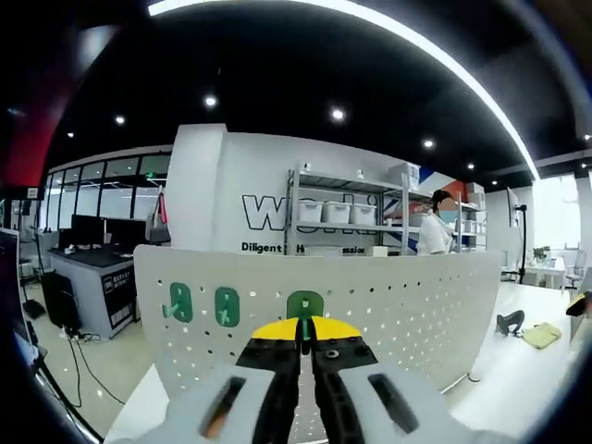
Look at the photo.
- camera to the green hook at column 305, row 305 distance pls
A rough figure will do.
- 5in.
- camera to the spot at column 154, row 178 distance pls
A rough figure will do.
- 104in.
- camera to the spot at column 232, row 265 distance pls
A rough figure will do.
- 7in.
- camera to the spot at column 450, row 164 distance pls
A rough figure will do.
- 126in.
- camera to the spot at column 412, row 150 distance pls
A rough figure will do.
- 120in.
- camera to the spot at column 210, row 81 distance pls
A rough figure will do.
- 73in.
